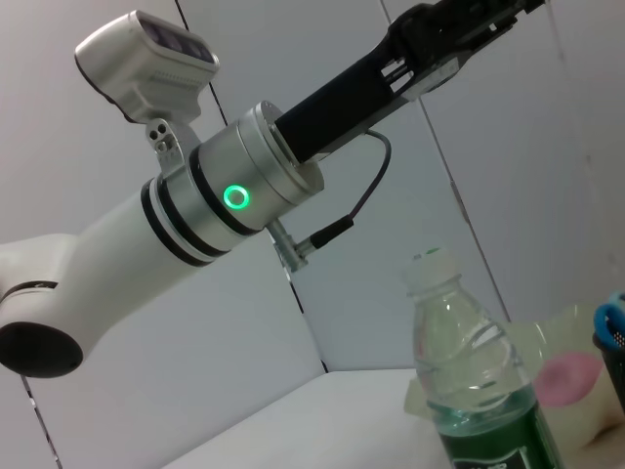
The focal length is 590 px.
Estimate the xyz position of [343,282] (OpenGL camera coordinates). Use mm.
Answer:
(35, -68, -851)

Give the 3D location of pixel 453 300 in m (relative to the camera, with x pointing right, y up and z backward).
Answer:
(0.075, -0.036, -0.332)

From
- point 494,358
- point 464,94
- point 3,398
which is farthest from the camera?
point 3,398

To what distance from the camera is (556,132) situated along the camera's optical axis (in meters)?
0.527

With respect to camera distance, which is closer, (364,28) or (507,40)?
(507,40)

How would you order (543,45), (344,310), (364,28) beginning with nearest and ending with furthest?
1. (543,45)
2. (364,28)
3. (344,310)

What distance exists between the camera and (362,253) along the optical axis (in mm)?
792

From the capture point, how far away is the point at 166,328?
864 mm

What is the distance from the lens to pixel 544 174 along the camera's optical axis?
1.802 feet

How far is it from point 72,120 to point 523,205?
2.063 feet

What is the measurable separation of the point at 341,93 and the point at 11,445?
68.0cm

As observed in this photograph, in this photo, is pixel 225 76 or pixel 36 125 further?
pixel 225 76

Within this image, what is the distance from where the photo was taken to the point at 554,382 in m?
0.435

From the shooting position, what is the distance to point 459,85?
588 mm

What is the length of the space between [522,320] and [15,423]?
2.069 feet

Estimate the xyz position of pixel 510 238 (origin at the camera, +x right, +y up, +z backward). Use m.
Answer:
(0.193, -0.003, -0.601)

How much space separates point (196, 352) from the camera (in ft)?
2.880

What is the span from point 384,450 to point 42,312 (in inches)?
13.89

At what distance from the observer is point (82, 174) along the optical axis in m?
0.844

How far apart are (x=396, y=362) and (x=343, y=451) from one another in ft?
0.748

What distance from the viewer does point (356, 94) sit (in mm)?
317

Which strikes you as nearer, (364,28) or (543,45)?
(543,45)

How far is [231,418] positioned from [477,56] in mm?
614
